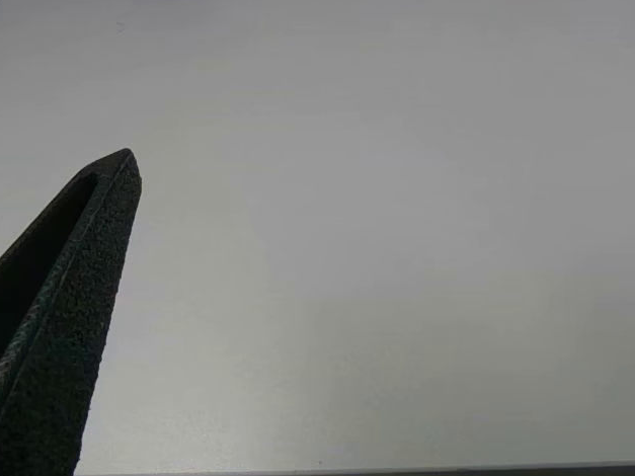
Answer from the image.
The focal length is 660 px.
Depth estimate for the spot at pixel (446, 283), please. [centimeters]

About 27.1 cm

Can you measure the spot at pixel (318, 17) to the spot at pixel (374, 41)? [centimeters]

About 4.9 cm

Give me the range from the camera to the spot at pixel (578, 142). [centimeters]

About 31.7 cm

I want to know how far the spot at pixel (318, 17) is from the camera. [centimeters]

About 42.4 cm

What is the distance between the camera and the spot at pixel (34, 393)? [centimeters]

About 8.3 cm

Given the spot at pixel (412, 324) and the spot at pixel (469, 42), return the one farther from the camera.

The spot at pixel (469, 42)

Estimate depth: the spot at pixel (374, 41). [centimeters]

About 39.8 cm

